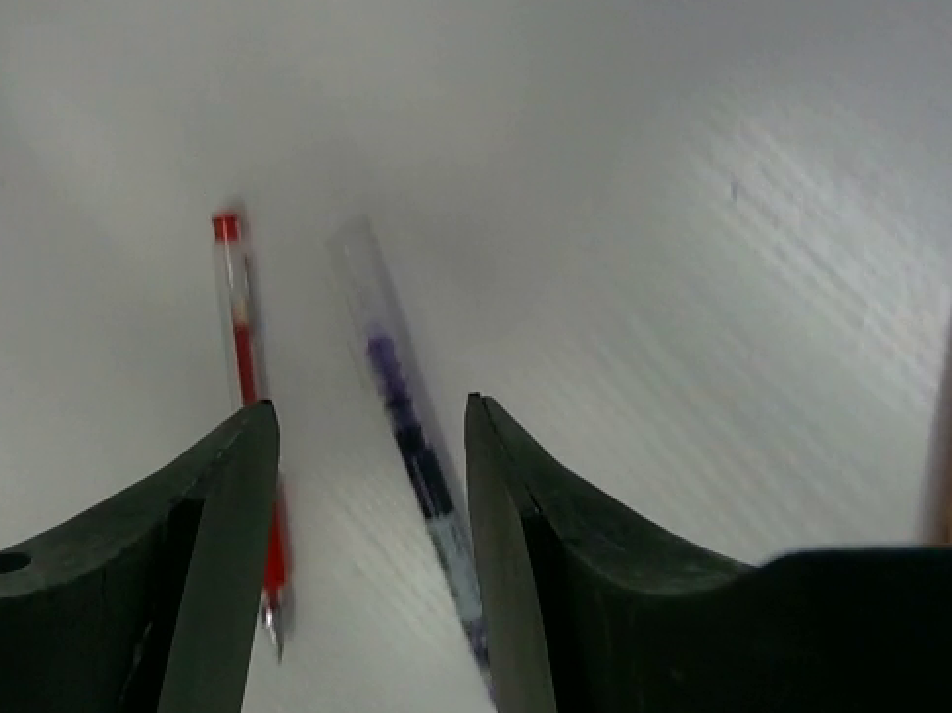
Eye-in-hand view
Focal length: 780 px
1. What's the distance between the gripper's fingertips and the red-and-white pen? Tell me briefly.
Distance from the claw tips to the red-and-white pen is estimated at 9.9 cm.
